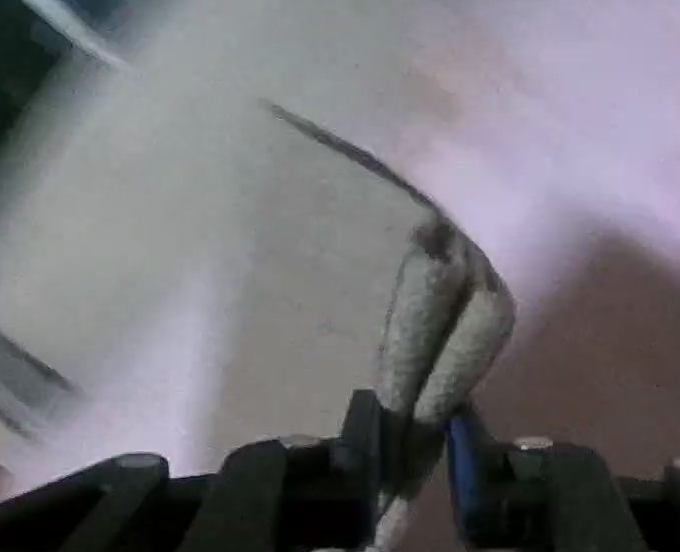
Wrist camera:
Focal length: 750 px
[request] What's the camera depth reading for the spot at pixel (641, 449)? Reply in plain English.
[reply] Looks like 0.20 m.
[request] the spot at pixel (315, 52) or the spot at pixel (654, 63) nearer to camera
Reply in plain English.
[reply] The nearer one is the spot at pixel (654, 63).
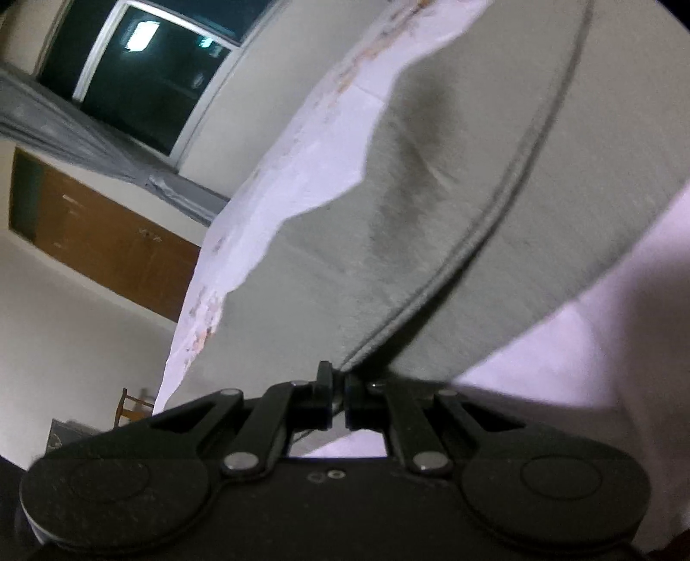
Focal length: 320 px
[request] What's the camera depth reading for the spot at pixel (376, 57)? Reply in plain English.
[reply] Looks like 0.48 m.
[request] the spot at pixel (325, 154) or the spot at pixel (168, 88) nearer to camera
Reply in plain English.
[reply] The nearer one is the spot at pixel (325, 154).
